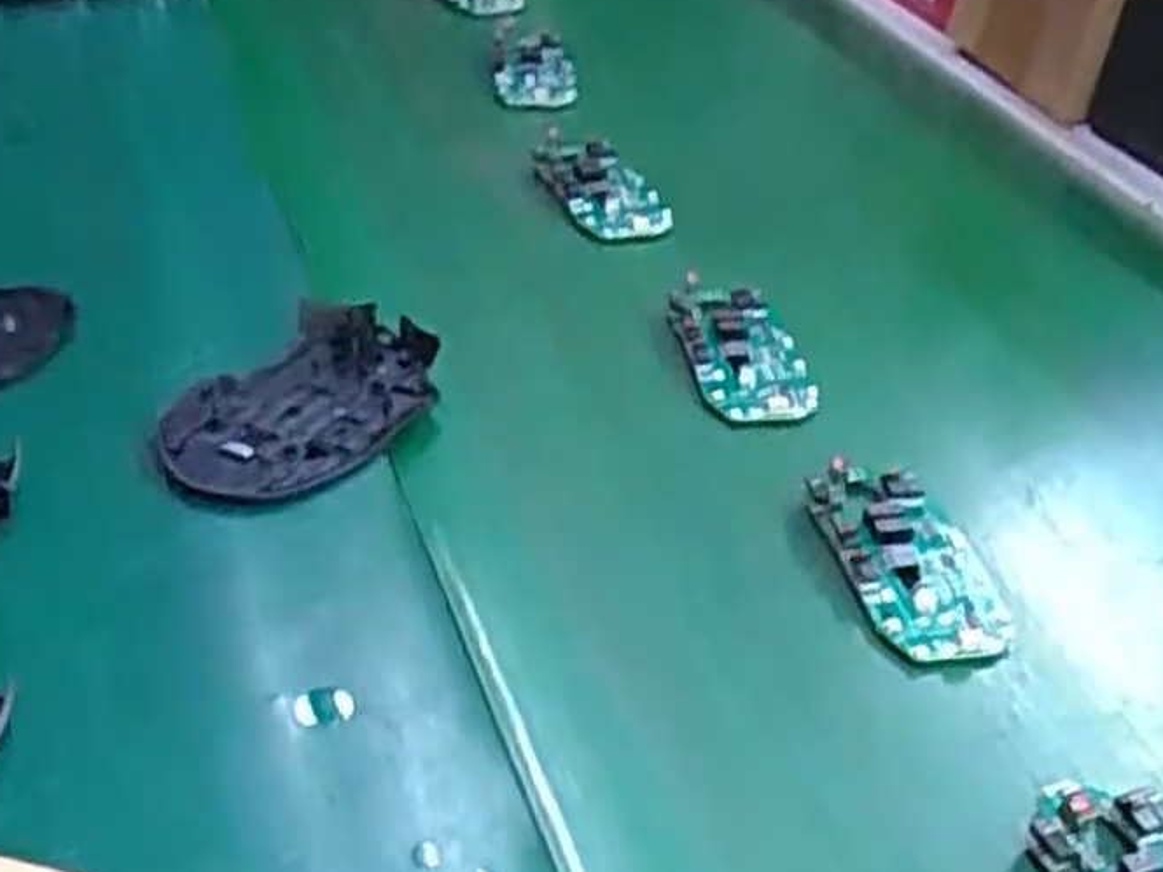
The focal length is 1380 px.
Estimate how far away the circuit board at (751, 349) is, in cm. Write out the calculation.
Edge pixels: (693, 272), (770, 425)
Physical span ~ 6.6 cm
Apparent span = sqrt((770 - 693)**2 + (425 - 272)**2) = 171 px
Depth = focal length * physical span / apparent span = 1380 * 6.6 / 171 = 53.3 cm
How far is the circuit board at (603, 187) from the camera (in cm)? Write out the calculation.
Edge pixels: (551, 132), (664, 236)
Physical span ~ 7.2 cm
Apparent span = sqrt((664 - 551)**2 + (236 - 132)**2) = 154 px
Depth = focal length * physical span / apparent span = 1380 * 7.2 / 154 = 64.5 cm
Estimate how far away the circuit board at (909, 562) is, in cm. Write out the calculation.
Edge pixels: (843, 458), (959, 665)
Physical span ~ 7.7 cm
Apparent span = sqrt((959 - 843)**2 + (665 - 458)**2) = 237 px
Depth = focal length * physical span / apparent span = 1380 * 7.7 / 237 = 44.8 cm
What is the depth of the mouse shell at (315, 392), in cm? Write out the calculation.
Edge pixels: (183, 494), (418, 324)
Physical span ~ 10.2 cm
Apparent span = sqrt((418 - 183)**2 + (494 - 324)**2) = 290 px
Depth = focal length * physical span / apparent span = 1380 * 10.2 / 290 = 48.5 cm
